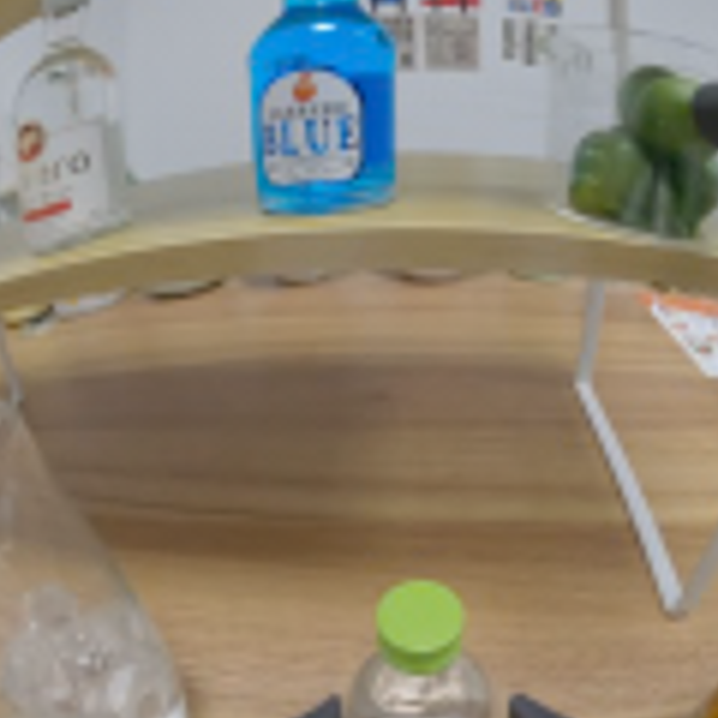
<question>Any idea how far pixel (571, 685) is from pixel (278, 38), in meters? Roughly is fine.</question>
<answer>0.23 meters</answer>
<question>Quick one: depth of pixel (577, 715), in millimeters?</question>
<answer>147 millimeters</answer>
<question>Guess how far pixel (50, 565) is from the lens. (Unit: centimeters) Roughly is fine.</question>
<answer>9 centimeters</answer>
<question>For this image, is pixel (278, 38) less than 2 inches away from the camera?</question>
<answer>No</answer>
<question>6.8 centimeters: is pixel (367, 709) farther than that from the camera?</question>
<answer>Yes</answer>
